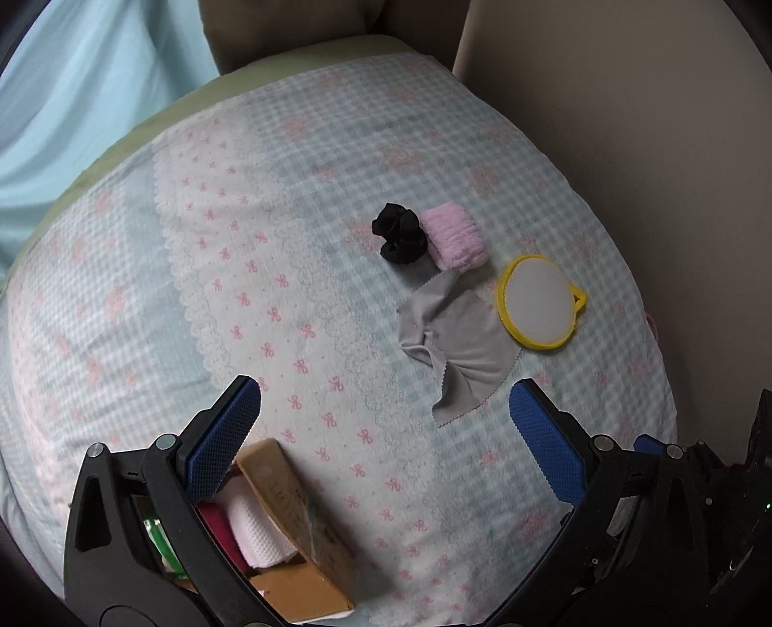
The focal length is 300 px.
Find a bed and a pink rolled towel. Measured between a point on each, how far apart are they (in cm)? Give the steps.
Bed: pixel (290, 290), depth ≈ 30.5 cm
Pink rolled towel: pixel (457, 237), depth ≈ 28.7 cm
Gap across the image ≈ 18.1 cm
Depth gap = 30.5 − 28.7 = 1.8 cm
Total distance = √(gap across the image² + depth gap²) = √(18.1² + 1.8²) = 18.2 cm
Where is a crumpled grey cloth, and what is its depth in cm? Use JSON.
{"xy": [454, 347], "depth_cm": 30.0}
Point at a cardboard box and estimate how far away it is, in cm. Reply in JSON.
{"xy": [299, 531], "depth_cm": 17.4}
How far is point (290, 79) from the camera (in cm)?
38.9
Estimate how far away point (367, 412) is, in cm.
27.9
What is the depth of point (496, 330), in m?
0.306
